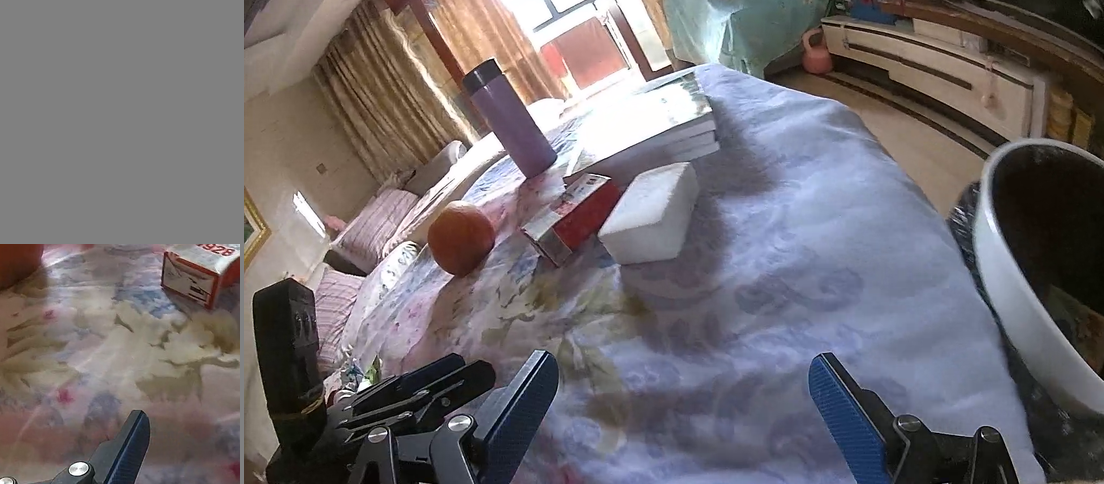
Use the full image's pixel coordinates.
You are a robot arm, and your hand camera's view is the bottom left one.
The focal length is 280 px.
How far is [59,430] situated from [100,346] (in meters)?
0.069

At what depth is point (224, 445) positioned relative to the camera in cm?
15.4

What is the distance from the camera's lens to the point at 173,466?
0.152 meters

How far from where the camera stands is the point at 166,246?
0.280 metres

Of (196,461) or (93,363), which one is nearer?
(196,461)

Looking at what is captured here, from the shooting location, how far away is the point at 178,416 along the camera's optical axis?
6.66 inches

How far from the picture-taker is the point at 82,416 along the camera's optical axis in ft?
0.584

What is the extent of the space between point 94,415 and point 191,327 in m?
0.100

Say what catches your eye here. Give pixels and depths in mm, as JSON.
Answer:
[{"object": "floral-clothed table", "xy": [133, 350], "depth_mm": 202}]

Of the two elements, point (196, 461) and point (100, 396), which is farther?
point (100, 396)

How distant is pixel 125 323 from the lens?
0.719ft

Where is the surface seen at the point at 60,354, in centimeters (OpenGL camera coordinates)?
(-4.6, 0.6, -20.9)

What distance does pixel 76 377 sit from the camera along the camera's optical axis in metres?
0.195

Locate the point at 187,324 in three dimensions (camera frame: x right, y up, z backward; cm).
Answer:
(5.2, 3.1, -21.3)

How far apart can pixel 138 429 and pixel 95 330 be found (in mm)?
124

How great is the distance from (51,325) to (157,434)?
0.125 meters

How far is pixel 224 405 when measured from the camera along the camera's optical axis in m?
0.168

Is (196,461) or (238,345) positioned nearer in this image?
(196,461)
